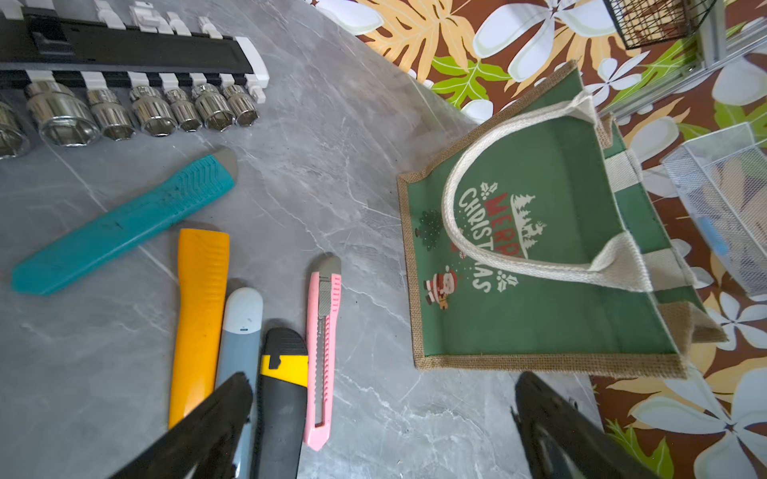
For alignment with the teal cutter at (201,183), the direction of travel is left.
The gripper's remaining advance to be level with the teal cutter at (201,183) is 6.2 inches.
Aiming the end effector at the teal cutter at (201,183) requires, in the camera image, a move up.
